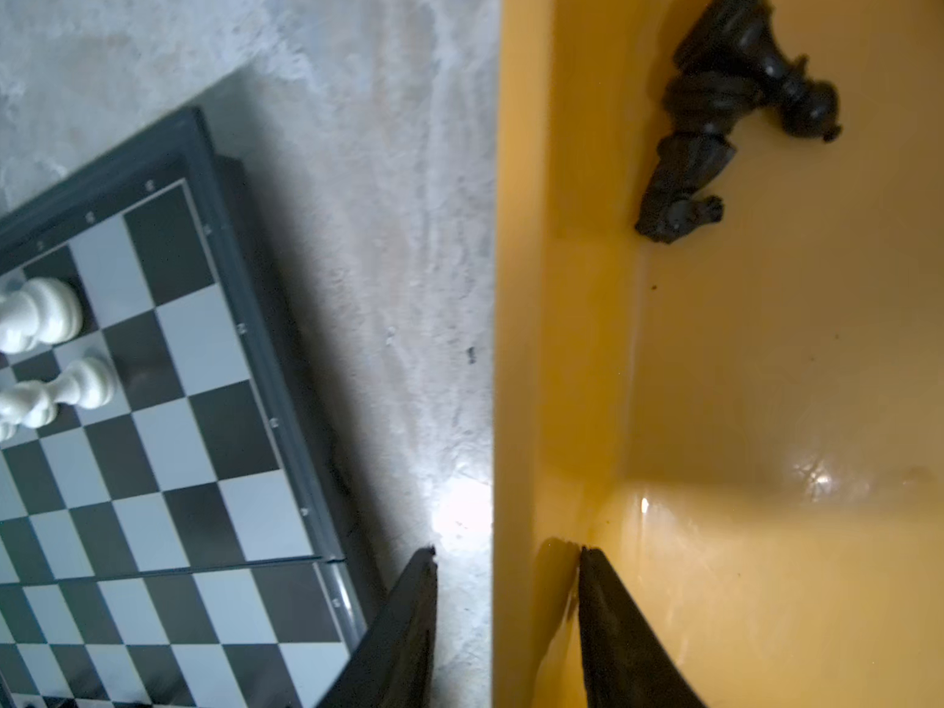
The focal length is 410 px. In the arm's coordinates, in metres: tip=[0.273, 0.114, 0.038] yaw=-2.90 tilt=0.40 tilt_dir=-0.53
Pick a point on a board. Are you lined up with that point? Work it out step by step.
Board: at (140, 564)
Where the gripper would land: (531, 494)
Offset right in the image: about -0.143 m
Offset up in the image: about -0.039 m
Image right, in the arm's axes = (cos(yaw), sin(yaw)) = (cos(-2.90), sin(-2.90)) = (-0.971, -0.239)
Image up, in the arm's axes = (-sin(yaw), cos(yaw)) = (0.239, -0.971)
Move = offset right * image right + offset up * image up = -0.143 * (-0.971, -0.239) + (-0.039) * (0.239, -0.971) = (0.130, 0.072) m
Goal = tip + move = (0.273, 0.114) + (0.130, 0.072) = (0.403, 0.186) m
Length of the move = sqrt(0.130^2 + 0.072^2) = 0.149 m
Lined up (within 0.02 m)? 0.149 >= 0.02, so no
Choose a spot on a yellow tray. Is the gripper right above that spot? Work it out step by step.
Yellow tray: at (787, 395)
Where the gripper would land: (531, 494)
Offset right in the image: about 0.062 m
Offset up in the image: about 0.035 m
Image right, in the arm's axes = (cos(yaw), sin(yaw)) = (cos(-2.90), sin(-2.90)) = (-0.971, -0.239)
Image up, in the arm's axes = (-sin(yaw), cos(yaw)) = (0.239, -0.971)
Move = offset right * image right + offset up * image up = 0.062 * (-0.971, -0.239) + 0.035 * (0.239, -0.971) = (-0.052, -0.049) m
Goal = tip + move = (0.273, 0.114) + (-0.052, -0.049) = (0.221, 0.065) m
Length of the move = sqrt((-0.052)^2 + (-0.049)^2) = 0.071 m
Lined up (within 0.02 m)? 0.071 >= 0.02, so no
